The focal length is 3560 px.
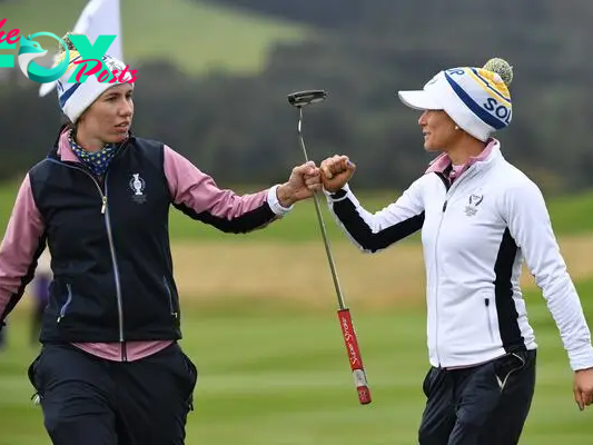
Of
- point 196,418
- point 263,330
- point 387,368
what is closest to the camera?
point 196,418

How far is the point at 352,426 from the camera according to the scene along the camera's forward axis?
90.6ft

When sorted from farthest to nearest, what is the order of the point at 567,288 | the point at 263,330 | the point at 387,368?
the point at 263,330 → the point at 387,368 → the point at 567,288

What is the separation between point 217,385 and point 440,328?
22.5 metres

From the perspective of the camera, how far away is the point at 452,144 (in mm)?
14331

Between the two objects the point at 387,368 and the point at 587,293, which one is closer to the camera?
the point at 387,368

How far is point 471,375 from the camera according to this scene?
13839 millimetres

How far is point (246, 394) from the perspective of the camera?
111 feet

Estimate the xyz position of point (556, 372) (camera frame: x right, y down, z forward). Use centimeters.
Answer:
(276, 159, 3779)

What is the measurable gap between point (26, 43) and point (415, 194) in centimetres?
308

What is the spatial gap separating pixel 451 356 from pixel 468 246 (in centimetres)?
45

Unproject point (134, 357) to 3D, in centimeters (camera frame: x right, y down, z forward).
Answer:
(-62, 52, 1369)

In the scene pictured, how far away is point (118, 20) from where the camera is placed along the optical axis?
15.8m

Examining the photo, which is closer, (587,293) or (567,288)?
(567,288)

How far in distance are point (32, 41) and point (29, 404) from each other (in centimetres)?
1424

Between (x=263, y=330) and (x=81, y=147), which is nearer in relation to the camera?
(x=81, y=147)

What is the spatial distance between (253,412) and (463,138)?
15774 millimetres

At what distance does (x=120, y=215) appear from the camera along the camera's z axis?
1365cm

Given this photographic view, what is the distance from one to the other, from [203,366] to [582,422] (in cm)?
1476

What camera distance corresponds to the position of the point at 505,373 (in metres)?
13.8

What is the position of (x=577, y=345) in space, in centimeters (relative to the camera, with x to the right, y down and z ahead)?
(108, 47, 1361)

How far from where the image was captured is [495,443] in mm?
13769

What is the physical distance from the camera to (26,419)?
28.6 m
